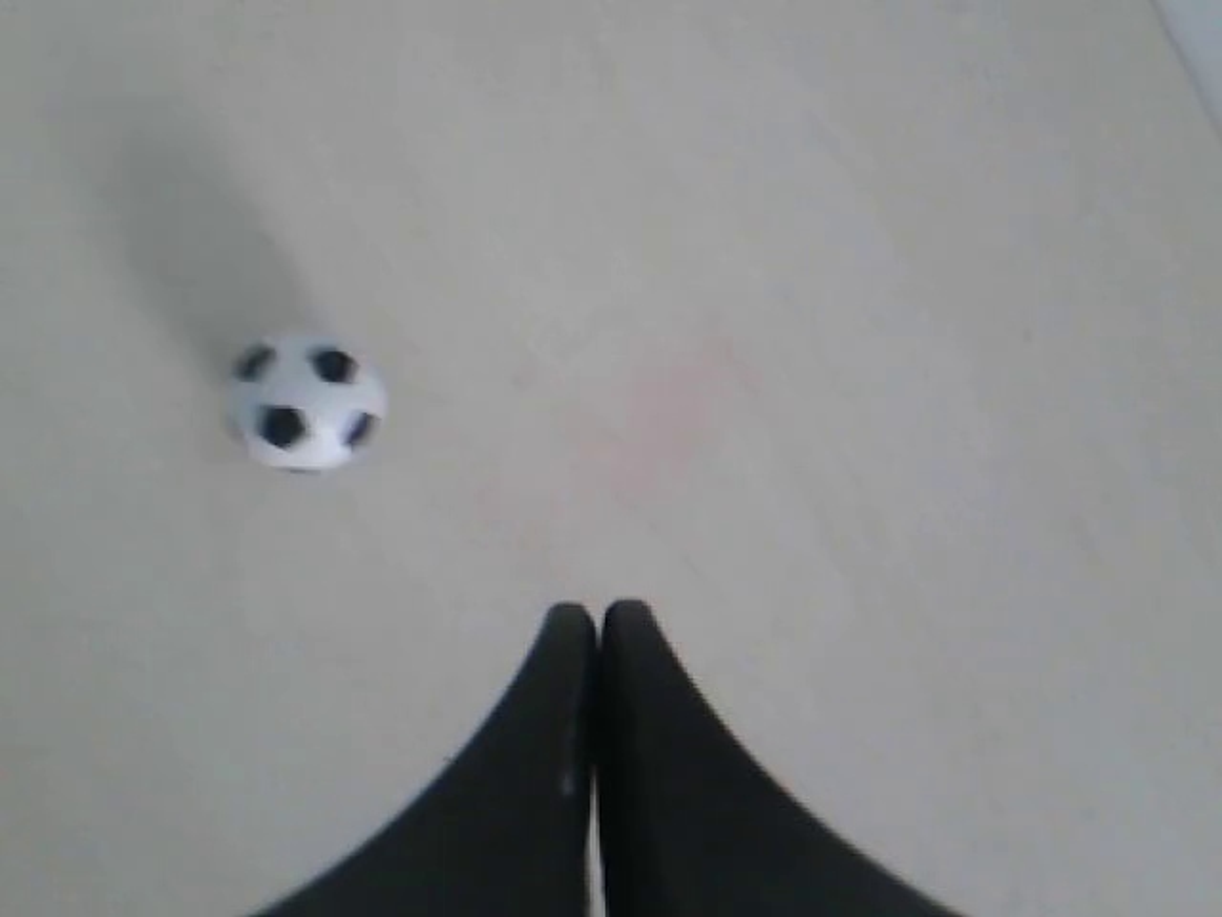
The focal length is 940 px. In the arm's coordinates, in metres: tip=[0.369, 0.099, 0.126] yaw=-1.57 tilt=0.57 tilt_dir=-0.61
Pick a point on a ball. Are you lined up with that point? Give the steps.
Ball: at (308, 396)
Spot straight below the gripper: (413, 585)
Offset right in the picture ≈ -0.031 m
Offset up in the picture ≈ 0.045 m
Picture right, in the arm's axes = (cos(yaw), sin(yaw)) = (cos(-1.57), sin(-1.57)) = (0.001, -1.000)
Picture up, in the arm's axes = (-sin(yaw), cos(yaw)) = (1.000, 0.001)
Move = offset right × picture right + offset up × picture up = -0.031 × (0.001, -1.000) + 0.045 × (1.000, 0.001) = (0.045, 0.031) m
Goal = tip + move = (0.369, 0.099) + (0.045, 0.031) = (0.414, 0.130) m
Length of the move = √(0.045² + 0.031²) = 0.055 m
Lined up (within 0.02 m)? 0.055 ≥ 0.02, so no
